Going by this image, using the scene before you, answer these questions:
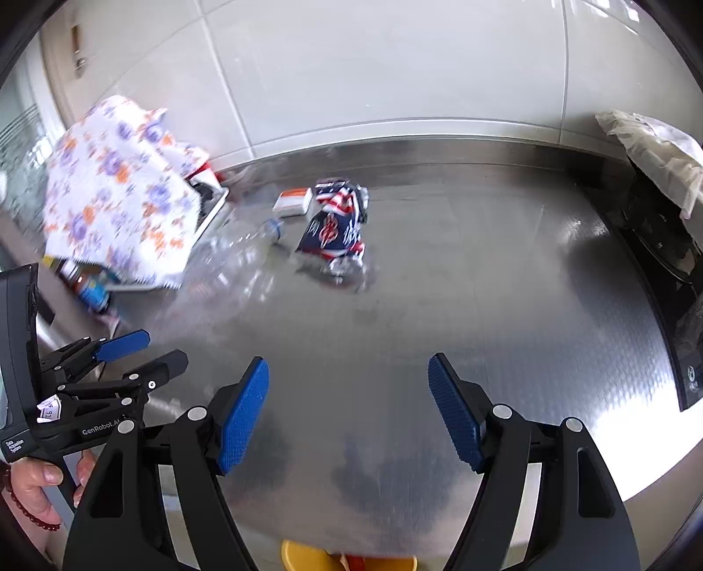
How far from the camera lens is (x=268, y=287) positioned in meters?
0.296

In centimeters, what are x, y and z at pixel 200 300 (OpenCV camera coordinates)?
(-19.2, 1.4, 30.6)

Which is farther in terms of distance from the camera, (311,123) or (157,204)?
(311,123)

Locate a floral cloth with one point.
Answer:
(119, 193)

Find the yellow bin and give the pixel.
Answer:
[308, 558]

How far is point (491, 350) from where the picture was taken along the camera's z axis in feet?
0.668

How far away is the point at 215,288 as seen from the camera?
31.3 centimetres

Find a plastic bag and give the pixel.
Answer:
(654,144)

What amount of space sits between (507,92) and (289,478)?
562 mm

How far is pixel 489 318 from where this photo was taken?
0.222 meters

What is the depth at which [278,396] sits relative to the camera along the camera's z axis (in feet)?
0.702

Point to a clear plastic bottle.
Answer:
[245, 247]

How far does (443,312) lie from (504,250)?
114 millimetres

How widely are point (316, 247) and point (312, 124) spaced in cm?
26.6

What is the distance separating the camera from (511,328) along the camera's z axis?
0.211m

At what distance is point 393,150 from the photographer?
0.408 m

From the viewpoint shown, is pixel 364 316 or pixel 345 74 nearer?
pixel 364 316

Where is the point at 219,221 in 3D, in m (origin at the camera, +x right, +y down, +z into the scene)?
(-0.229, -0.118, 0.421)

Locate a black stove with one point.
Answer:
(664,263)

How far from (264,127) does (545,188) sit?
487 millimetres

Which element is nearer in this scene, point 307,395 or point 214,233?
point 307,395

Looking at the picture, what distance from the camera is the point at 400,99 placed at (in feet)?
1.128
